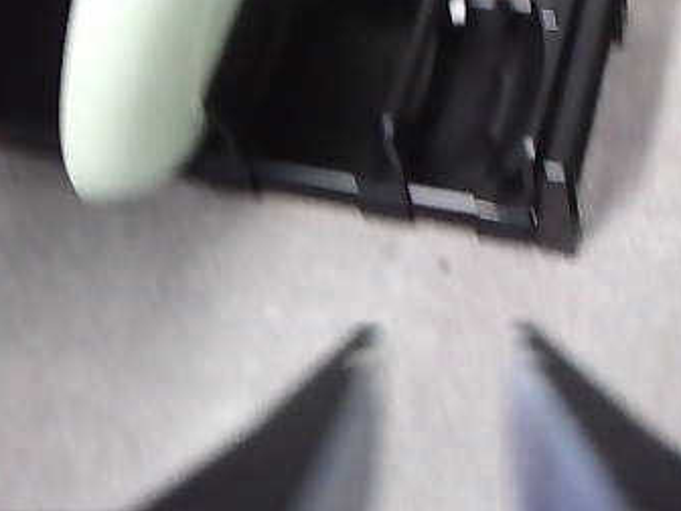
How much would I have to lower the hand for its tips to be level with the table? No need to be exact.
The tips are 23 centimetres up.

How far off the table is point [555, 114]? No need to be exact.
Its height is 8 centimetres.

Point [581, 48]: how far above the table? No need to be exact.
It's 7 centimetres up.

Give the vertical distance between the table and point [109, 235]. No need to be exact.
Its height is 0 centimetres.

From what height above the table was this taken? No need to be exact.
The camera is at 36 centimetres.

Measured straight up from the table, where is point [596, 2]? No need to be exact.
Its height is 7 centimetres.

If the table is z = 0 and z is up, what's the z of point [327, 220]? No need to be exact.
It's 0 centimetres up.

